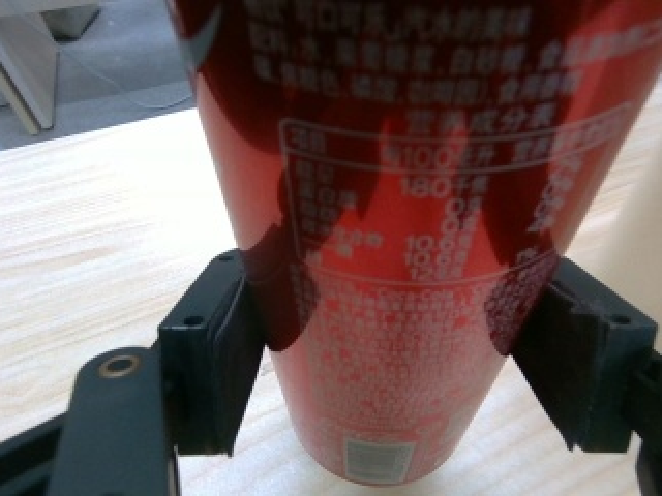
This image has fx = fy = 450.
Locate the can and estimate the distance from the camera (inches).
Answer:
412,238, 2.1 inches
